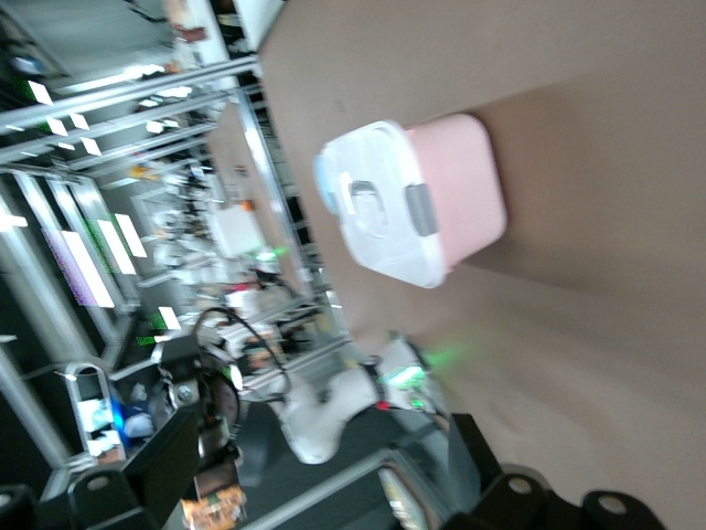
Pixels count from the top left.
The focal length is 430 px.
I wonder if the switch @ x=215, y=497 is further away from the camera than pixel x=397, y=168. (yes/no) no
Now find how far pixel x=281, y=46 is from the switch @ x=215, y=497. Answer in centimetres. 122.9 centimetres
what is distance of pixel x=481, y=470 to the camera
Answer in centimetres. 11.4 centimetres
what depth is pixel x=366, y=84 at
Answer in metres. 0.865 metres
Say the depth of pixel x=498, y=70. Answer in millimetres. 536 millimetres
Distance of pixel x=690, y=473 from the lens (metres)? 0.504 metres
